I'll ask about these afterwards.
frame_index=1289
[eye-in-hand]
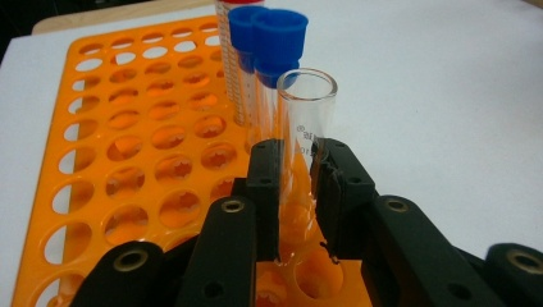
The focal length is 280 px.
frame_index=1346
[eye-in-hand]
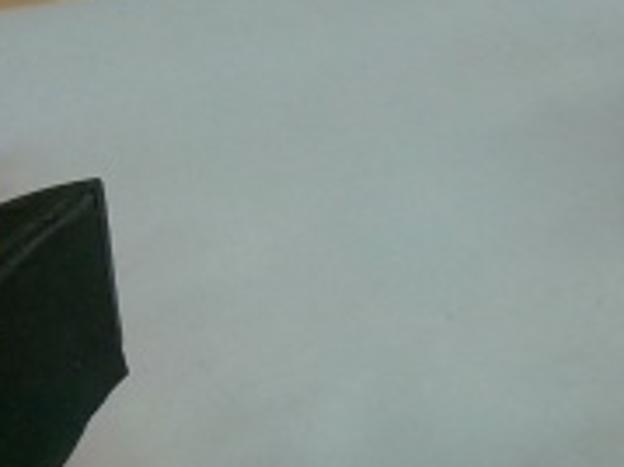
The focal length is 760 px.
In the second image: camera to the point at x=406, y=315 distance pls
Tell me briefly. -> 9.4 in.
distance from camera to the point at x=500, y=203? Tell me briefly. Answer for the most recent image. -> About 10.9 in from the camera.
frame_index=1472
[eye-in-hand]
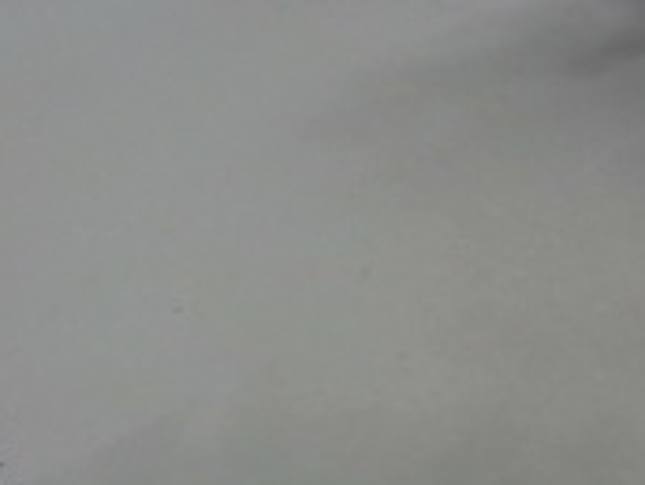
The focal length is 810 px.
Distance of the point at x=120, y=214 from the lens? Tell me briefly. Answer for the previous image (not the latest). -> Looks like 10.9 in.
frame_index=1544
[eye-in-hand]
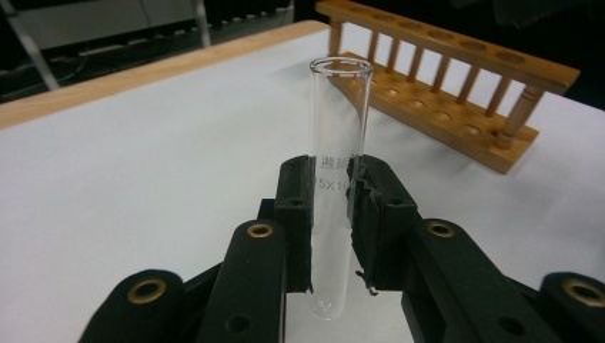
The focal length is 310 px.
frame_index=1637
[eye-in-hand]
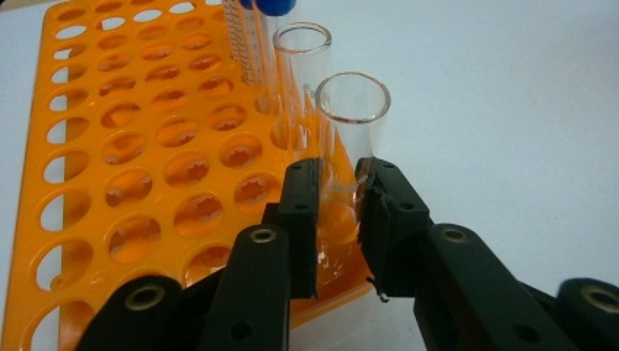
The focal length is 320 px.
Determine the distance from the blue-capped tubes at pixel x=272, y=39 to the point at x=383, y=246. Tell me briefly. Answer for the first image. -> approx 2.4 in
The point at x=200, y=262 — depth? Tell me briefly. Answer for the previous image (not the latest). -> Maybe 7.8 in.
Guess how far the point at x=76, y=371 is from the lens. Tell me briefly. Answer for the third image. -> Its depth is about 7.5 in.
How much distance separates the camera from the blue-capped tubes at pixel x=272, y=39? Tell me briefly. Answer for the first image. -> Close to 3.0 in.
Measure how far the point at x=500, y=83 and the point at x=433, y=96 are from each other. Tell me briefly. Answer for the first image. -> I'd say 2.8 in.
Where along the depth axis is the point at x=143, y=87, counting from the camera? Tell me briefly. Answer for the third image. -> The depth is 11.0 in.
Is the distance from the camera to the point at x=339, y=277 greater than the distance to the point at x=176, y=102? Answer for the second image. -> No.
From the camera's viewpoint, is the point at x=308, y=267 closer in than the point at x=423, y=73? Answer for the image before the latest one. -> Yes.
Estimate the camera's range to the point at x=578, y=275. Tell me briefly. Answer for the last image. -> Depth: 5.7 in.
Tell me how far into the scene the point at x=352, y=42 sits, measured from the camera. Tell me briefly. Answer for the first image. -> It's roughly 11.7 in from the lens.
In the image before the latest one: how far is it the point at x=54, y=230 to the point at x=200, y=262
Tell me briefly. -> Estimated: 4.2 in.
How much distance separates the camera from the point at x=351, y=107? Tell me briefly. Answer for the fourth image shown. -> About 3.1 in.
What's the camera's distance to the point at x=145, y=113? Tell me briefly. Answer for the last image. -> Maybe 5.7 in.
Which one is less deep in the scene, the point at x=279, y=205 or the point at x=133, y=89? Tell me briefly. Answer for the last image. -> The point at x=279, y=205, by the look of it.
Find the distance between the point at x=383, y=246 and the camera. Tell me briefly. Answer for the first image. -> The camera is 2.5 in from the point at x=383, y=246.
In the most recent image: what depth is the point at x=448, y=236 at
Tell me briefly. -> It's about 2.9 in away.
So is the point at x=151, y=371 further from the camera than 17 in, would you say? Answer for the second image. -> No.
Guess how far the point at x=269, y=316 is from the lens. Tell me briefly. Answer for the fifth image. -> Around 2.0 in.
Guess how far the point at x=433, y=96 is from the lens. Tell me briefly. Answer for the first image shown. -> Roughly 9.4 in from the viewpoint.
